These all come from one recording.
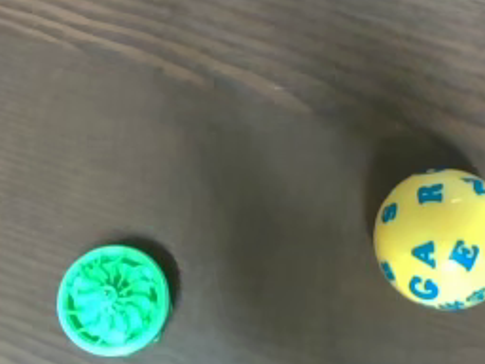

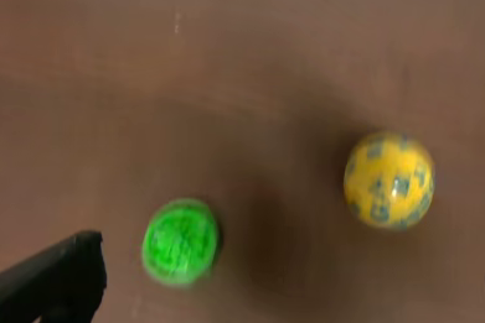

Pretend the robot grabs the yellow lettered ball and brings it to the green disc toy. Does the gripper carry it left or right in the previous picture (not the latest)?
left
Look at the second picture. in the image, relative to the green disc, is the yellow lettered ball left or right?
right
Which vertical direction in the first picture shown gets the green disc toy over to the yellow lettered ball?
up
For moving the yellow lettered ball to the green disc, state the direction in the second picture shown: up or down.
down
